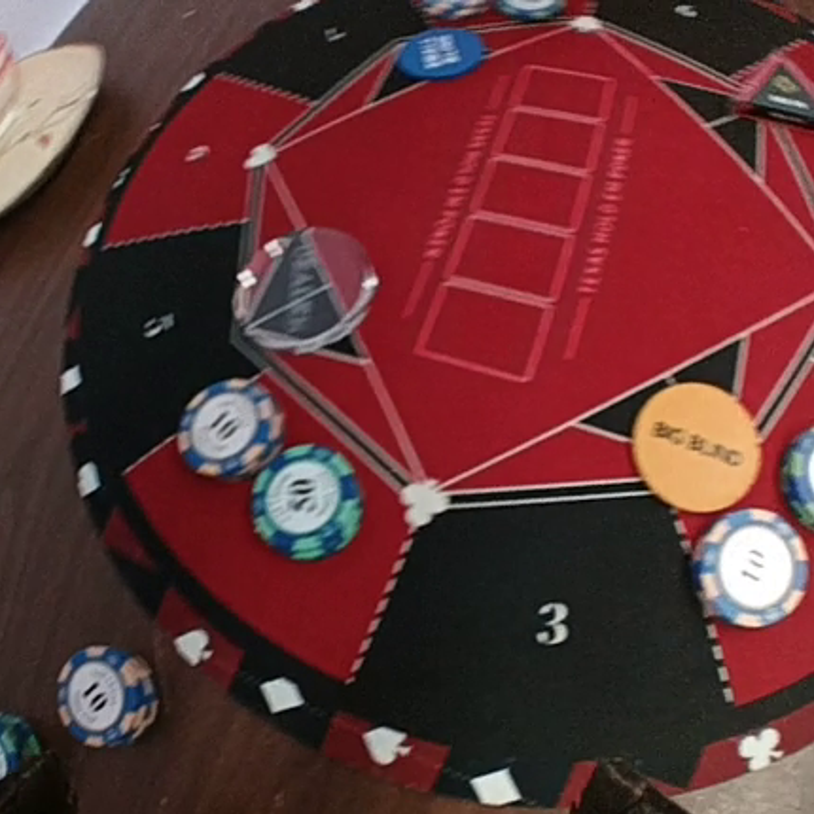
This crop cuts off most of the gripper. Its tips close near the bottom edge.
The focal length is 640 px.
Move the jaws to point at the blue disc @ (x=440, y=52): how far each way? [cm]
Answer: right: 6.3, up: 17.6
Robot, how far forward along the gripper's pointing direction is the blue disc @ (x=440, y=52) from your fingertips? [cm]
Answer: 29.9
